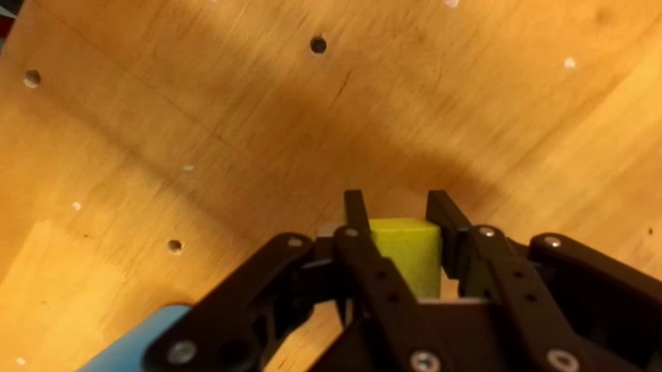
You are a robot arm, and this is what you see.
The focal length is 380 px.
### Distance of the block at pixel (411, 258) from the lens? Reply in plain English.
From the viewpoint of this photo, the block at pixel (411, 258) is 15 cm away.

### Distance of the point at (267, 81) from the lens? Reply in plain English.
From the viewpoint of this photo, the point at (267, 81) is 22 cm away.

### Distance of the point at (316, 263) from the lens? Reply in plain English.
From the viewpoint of this photo, the point at (316, 263) is 12 cm away.

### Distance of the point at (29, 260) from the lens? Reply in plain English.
From the viewpoint of this photo, the point at (29, 260) is 26 cm away.

